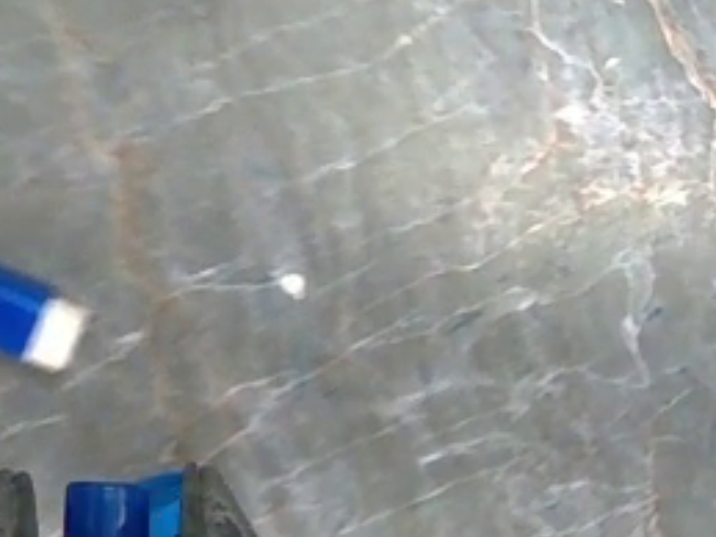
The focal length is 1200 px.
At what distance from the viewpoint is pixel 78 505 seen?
0.119 m

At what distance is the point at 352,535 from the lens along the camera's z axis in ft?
0.802

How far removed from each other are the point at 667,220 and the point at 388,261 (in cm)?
5.1

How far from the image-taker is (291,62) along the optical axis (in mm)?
219

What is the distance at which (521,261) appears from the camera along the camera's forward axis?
0.765ft

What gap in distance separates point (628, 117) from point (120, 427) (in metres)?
0.111

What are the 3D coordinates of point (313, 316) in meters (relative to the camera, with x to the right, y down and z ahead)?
(-0.009, 0.009, 0.231)

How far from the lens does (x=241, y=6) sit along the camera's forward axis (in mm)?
215

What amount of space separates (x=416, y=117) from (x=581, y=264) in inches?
1.66

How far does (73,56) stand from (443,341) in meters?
0.088

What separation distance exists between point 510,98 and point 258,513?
9.4 cm

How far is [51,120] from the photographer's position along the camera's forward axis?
215 millimetres

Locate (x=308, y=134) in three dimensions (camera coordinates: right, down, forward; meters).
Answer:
(-0.010, -0.024, 0.222)

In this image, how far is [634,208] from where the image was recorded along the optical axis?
233 millimetres

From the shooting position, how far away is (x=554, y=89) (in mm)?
226

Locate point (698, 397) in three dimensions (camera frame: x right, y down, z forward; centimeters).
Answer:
(6.4, 2.5, 24.5)

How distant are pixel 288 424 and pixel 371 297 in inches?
1.19

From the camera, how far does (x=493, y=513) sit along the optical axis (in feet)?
0.809
